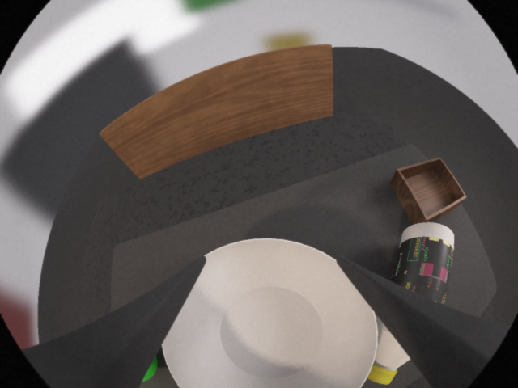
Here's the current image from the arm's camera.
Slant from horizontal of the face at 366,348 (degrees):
78
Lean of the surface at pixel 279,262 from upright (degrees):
39
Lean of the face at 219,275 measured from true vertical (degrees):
36
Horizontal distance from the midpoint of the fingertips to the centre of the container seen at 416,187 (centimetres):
22.9
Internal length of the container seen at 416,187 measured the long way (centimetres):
10.0
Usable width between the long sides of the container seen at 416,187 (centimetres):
7.0
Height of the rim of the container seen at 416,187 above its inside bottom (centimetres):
2.6
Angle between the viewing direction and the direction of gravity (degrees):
37
